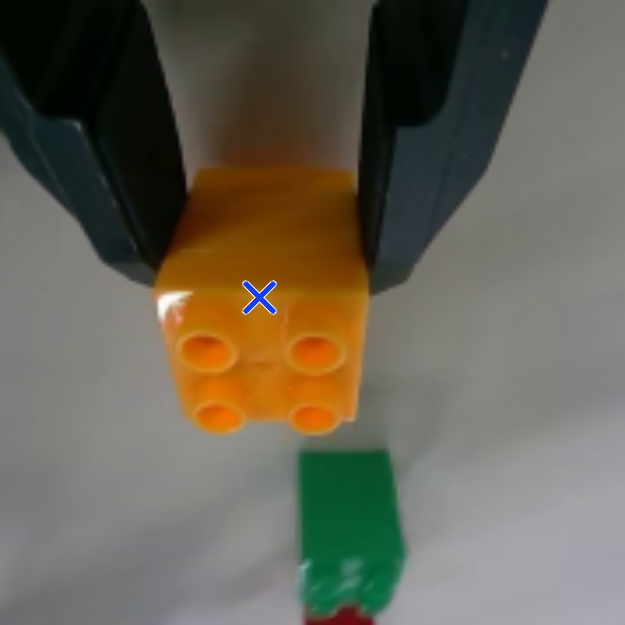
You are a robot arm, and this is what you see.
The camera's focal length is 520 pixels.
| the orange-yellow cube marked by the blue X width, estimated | 32 millimeters |
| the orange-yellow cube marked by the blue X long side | 48 millimeters |
